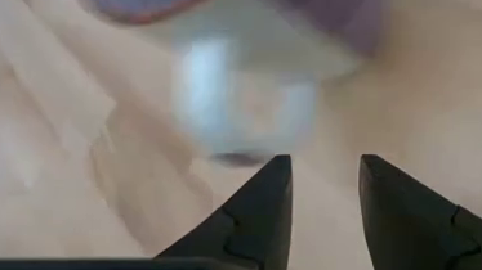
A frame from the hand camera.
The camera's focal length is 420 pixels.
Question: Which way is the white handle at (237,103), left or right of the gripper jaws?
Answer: Hmm, left.

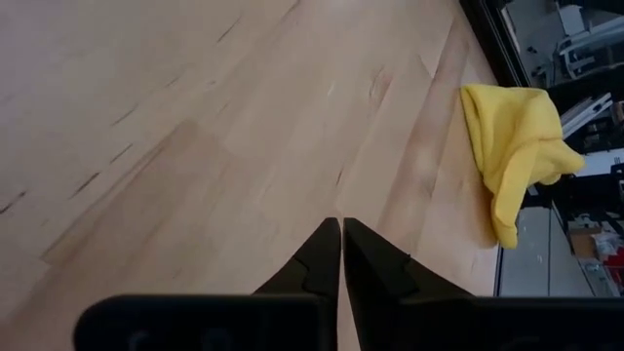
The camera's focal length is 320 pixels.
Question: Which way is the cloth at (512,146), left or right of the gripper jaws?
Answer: Hmm, right.

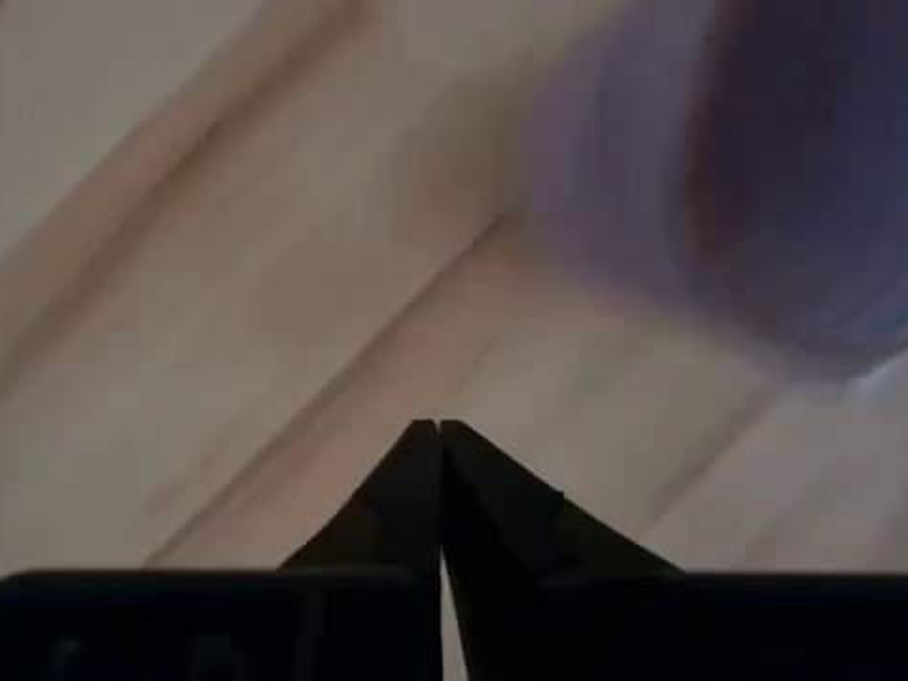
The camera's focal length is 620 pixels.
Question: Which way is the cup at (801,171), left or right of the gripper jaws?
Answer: Hmm, right.

